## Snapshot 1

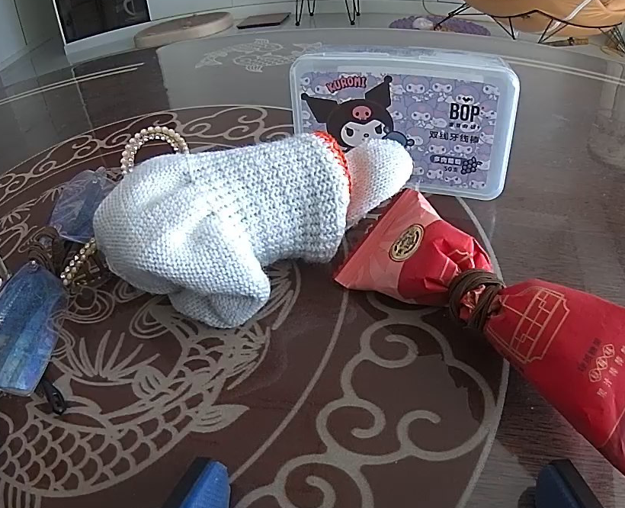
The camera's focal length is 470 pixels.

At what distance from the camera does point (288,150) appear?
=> about 16.5 centimetres
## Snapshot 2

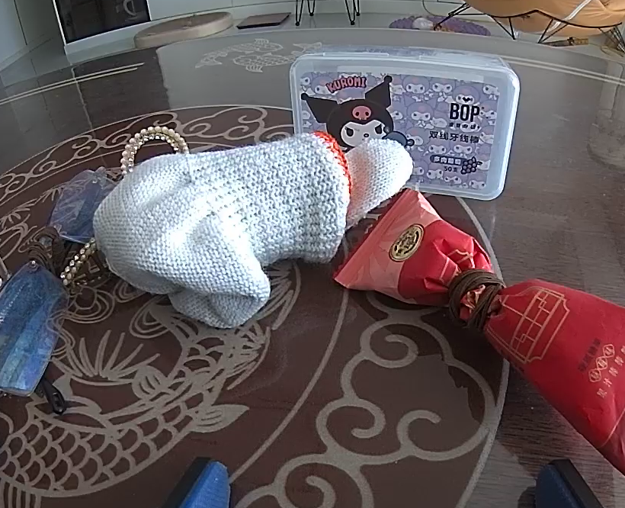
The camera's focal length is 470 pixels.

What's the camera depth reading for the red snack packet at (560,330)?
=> about 10.4 centimetres
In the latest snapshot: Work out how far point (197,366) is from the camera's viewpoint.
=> about 14.8 centimetres
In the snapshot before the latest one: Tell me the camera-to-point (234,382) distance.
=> about 14.9 centimetres
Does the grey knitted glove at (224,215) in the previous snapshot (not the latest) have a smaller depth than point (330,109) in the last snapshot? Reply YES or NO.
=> YES
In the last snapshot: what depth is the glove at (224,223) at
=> about 14.3 centimetres
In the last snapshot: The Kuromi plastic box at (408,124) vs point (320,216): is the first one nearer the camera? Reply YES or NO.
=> NO
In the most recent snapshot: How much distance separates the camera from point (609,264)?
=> about 16.3 centimetres
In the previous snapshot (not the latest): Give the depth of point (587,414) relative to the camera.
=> about 10.0 centimetres
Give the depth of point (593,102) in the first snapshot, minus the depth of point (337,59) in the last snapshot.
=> 12.0 centimetres
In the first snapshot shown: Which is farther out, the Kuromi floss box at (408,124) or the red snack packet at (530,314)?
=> the Kuromi floss box
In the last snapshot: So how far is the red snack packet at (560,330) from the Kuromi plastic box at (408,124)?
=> about 10.7 centimetres
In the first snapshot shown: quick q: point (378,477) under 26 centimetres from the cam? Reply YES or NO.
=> YES
